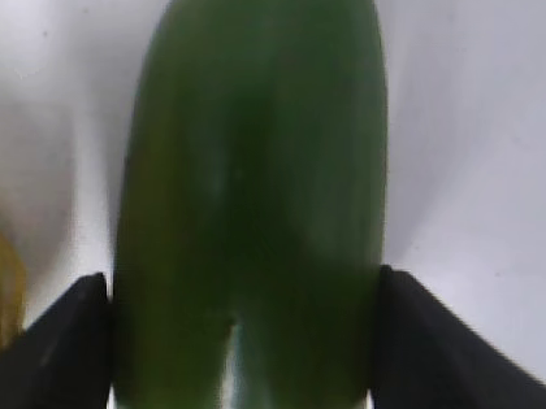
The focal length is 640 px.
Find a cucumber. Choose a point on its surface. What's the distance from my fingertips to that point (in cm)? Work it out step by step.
Where the fingertips would meet: at (241, 309), depth ≈ 12.1 cm
Cucumber: at (251, 220), depth ≈ 9.2 cm
Forward = object depth - fingertip depth = 9.2 - 12.1 = -2.9 cm
Right of the fingertips ≈ 0.2 cm
Down from the fingertips ≈ -1.9 cm
Distance = sqrt(forward^2 + right^2 + down^2) = sqrt((-2.9)^2 + 0.2^2 + (-1.9)^2) = 3.5 cm
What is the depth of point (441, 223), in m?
0.13
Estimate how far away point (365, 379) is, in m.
0.11
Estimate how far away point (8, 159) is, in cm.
12.8
